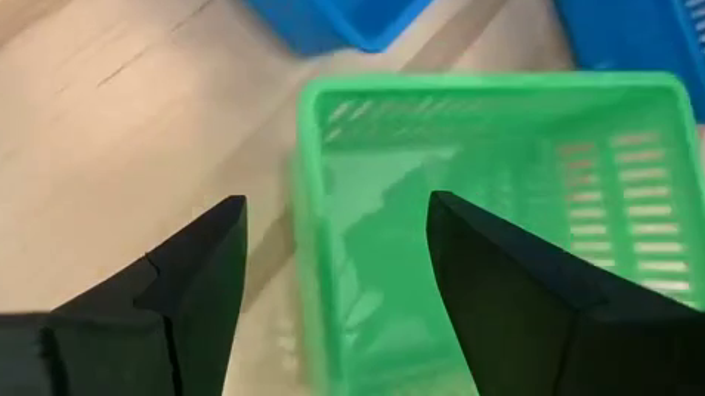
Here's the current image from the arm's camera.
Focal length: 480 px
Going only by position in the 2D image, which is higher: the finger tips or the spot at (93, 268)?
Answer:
the finger tips
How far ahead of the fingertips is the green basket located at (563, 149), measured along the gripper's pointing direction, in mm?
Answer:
about 101 millimeters
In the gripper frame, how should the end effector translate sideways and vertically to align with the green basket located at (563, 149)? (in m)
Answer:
0.110 meters to the right / 0.026 meters down
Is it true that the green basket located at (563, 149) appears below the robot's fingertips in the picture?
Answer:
no
